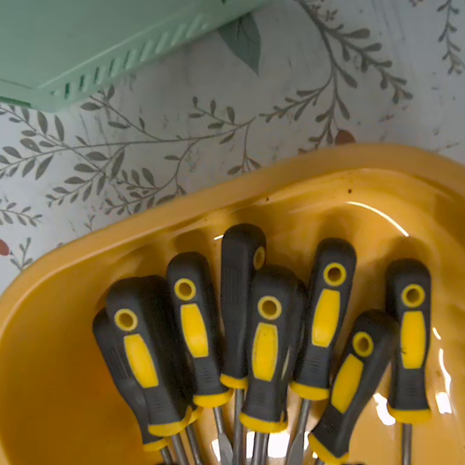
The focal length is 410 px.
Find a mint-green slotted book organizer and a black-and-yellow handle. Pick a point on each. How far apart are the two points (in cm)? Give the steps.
Mint-green slotted book organizer: pixel (20, 4), depth ≈ 9.5 cm
Black-and-yellow handle: pixel (371, 349), depth ≈ 15.2 cm
Difference in the image plane ≈ 13.1 cm
Depth difference = 15.2 - 9.5 = 5.7 cm
Straight-line distance = √(difference in the image plane² + depth difference²) = √(13.1² + 5.7²) = 14.3 cm
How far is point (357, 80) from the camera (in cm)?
15.8
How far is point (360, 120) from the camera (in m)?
0.160
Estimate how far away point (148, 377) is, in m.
0.157
